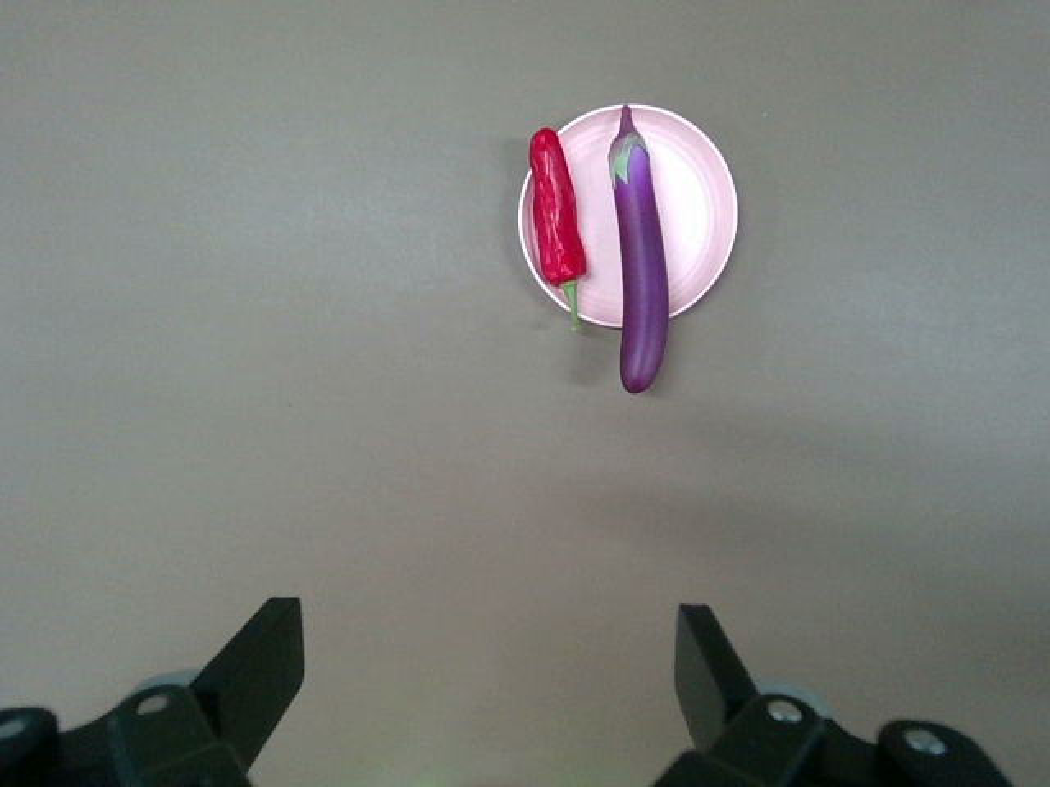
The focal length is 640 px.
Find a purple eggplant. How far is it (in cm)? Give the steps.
Pixel: (647, 307)
Opposite edges: (633, 121), (647, 387)
Apparent size = √((647 - 633)² + (387 - 121)²) = 266 px
Actual size ≈ 23.7 cm
Depth = focal length × actual size / apparent size = 640 × 23.7 / 266 = 57.0 cm
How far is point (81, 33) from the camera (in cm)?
60.8
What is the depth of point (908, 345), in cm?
60.4
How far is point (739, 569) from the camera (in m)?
0.643
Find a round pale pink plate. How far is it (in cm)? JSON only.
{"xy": [694, 187], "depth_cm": 58.6}
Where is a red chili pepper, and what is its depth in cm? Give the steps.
Pixel: (563, 263)
Opposite edges: (537, 231), (576, 226)
Apparent size = √((576 - 537)² + (231 - 226)²) = 39 px
Actual size ≈ 3.5 cm
Depth = focal length × actual size / apparent size = 640 × 3.5 / 39 = 57.4 cm
